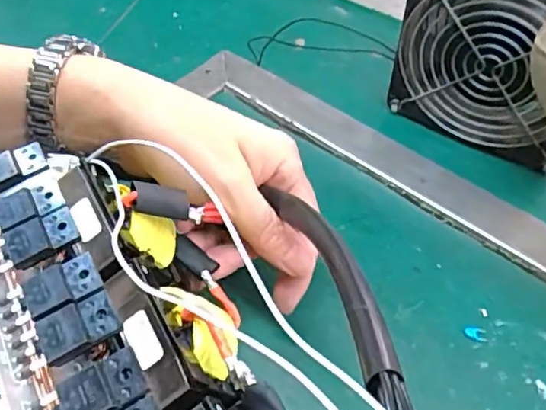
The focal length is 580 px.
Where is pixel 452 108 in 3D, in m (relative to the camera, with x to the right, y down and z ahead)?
(0.118, -0.064, 0.381)

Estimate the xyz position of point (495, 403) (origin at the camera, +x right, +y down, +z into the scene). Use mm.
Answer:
(107, 96, 291)

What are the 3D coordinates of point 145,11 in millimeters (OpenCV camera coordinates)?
(-112, -170, 491)

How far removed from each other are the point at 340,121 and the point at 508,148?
0.360 ft

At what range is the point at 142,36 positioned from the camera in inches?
19.18

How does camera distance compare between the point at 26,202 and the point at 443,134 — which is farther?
the point at 443,134

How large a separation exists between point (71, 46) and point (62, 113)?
0.033m

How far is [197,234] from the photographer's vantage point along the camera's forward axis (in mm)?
289

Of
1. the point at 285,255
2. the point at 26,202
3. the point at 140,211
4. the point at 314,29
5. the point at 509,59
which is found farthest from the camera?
the point at 314,29

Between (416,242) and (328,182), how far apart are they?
0.067 metres

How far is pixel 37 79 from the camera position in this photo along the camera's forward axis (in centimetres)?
26.2

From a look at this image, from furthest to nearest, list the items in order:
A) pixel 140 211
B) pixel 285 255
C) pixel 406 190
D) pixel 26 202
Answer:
pixel 406 190
pixel 285 255
pixel 140 211
pixel 26 202

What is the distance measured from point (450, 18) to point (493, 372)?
19.8cm

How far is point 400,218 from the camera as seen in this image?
35.7cm

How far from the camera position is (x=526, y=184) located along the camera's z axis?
0.375 metres

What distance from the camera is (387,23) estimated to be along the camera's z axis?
47.9cm

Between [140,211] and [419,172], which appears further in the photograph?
[419,172]

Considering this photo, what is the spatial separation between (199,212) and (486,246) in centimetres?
18.4

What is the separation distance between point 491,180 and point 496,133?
0.031 m

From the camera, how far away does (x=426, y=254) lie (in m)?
0.343

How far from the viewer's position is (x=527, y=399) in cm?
29.4

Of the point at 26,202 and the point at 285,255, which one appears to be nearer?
the point at 26,202

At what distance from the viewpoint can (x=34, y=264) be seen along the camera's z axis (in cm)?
19.7
